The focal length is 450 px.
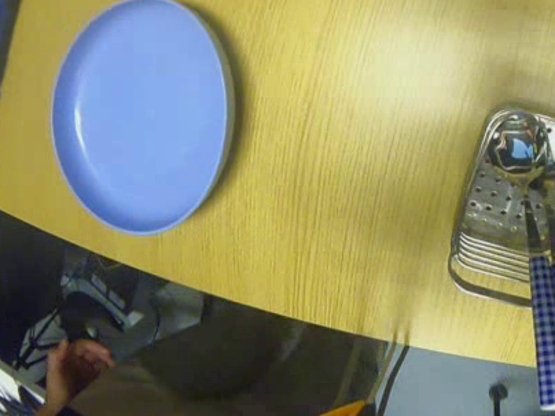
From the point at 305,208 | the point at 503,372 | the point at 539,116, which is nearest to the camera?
the point at 539,116

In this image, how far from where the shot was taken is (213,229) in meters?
0.38

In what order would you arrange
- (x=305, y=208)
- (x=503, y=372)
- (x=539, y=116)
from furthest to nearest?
(x=503, y=372)
(x=305, y=208)
(x=539, y=116)

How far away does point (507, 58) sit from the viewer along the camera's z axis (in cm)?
24.6

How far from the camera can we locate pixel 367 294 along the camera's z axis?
342mm

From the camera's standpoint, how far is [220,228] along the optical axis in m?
0.38

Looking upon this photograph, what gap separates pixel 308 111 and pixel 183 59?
115 millimetres

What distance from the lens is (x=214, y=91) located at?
1.062 feet

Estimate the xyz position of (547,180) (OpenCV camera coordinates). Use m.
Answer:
(0.170, -0.023, 0.251)

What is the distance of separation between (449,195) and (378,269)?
3.38 inches

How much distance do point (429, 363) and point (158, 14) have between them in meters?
1.14

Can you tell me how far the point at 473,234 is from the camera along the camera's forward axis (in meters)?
0.28

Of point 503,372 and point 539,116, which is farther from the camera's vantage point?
point 503,372

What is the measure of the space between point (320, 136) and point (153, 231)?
170 millimetres

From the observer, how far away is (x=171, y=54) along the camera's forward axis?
33.5 cm

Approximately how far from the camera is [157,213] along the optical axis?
0.39 m

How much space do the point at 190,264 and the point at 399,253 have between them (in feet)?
0.62

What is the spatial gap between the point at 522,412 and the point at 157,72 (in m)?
1.33

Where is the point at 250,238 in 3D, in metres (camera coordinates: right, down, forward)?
(-0.022, 0.027, 0.366)

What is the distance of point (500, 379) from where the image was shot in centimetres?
104.3

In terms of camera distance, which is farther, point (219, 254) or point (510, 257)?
point (219, 254)

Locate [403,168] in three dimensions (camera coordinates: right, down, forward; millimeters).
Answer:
(85, -31, 298)

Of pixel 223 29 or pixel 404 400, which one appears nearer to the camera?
pixel 223 29
